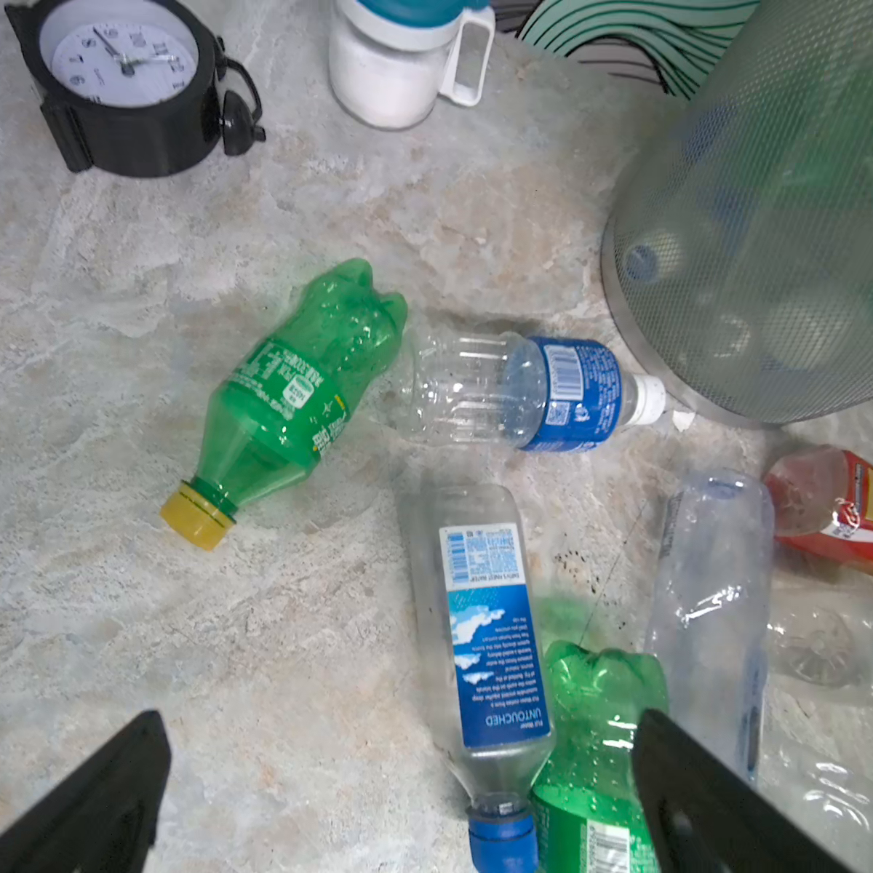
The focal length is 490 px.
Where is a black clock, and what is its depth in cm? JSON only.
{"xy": [127, 62], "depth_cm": 29.4}
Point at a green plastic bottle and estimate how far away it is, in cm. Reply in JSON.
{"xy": [282, 404], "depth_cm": 22.9}
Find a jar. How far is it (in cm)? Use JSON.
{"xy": [393, 41], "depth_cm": 30.6}
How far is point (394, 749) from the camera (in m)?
0.253
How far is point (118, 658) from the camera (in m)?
0.238
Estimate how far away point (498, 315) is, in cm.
34.4
